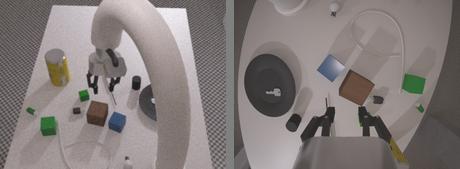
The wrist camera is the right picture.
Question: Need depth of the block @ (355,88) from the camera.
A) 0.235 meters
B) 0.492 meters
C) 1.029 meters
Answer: A

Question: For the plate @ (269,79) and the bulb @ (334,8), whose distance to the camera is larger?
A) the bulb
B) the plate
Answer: B

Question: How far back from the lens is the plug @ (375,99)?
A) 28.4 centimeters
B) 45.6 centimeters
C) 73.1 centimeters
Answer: A

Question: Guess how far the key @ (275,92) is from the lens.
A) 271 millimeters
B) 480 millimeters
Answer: A

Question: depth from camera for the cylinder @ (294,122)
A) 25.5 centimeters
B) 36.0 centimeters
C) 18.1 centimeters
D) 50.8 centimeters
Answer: A

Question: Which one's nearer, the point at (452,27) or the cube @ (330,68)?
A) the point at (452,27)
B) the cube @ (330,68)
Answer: B

